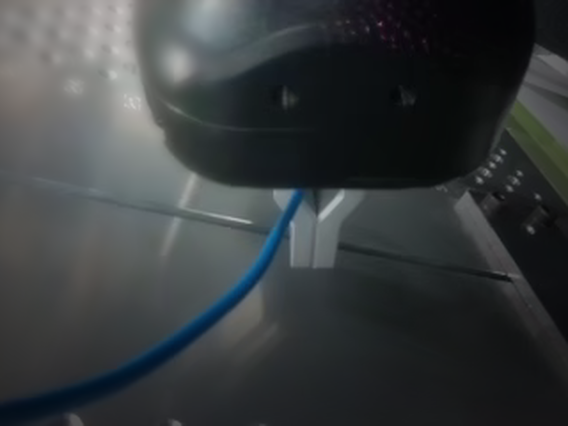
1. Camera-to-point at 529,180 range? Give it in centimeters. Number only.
30
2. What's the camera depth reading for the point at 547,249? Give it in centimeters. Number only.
23
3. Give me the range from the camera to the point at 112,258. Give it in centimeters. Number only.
14
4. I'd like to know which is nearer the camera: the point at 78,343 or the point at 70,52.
point at 78,343
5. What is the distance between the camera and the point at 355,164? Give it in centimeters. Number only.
9
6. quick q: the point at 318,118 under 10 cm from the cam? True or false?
True
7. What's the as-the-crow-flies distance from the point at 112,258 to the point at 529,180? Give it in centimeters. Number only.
25
